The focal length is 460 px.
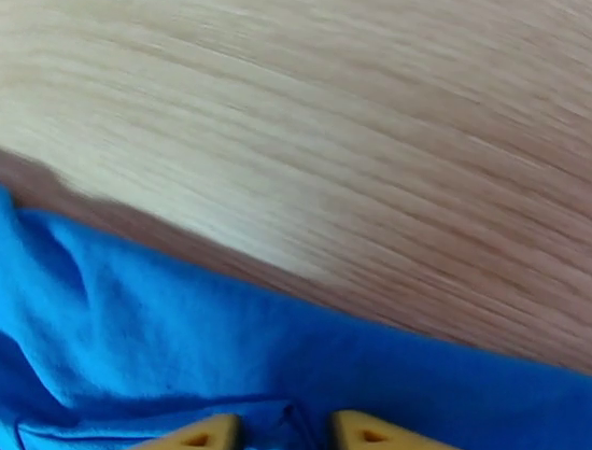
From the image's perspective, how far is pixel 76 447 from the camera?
10.7cm

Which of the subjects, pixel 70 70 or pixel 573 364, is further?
pixel 70 70

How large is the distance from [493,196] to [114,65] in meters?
0.088

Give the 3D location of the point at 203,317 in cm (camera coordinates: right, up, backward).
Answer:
(-1.9, -1.9, -9.3)

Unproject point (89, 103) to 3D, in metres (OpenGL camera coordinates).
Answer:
(-0.051, 0.030, -0.101)

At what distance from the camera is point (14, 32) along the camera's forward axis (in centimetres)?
10.6

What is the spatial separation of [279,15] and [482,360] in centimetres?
8.0

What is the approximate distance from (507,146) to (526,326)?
0.116 ft

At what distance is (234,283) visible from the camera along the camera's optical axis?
95 millimetres

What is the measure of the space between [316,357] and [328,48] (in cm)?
6.1

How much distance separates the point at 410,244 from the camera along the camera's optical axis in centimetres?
8.4

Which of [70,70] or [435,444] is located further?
[70,70]

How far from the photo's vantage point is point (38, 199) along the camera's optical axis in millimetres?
112

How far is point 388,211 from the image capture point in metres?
0.084

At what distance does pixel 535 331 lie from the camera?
79 millimetres

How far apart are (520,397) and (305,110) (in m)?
0.073

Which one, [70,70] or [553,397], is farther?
[70,70]

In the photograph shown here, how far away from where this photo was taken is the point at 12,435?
4.51 inches

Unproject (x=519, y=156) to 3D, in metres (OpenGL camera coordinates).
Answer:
(0.041, 0.012, -0.075)

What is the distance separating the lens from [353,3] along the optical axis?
0.078 m
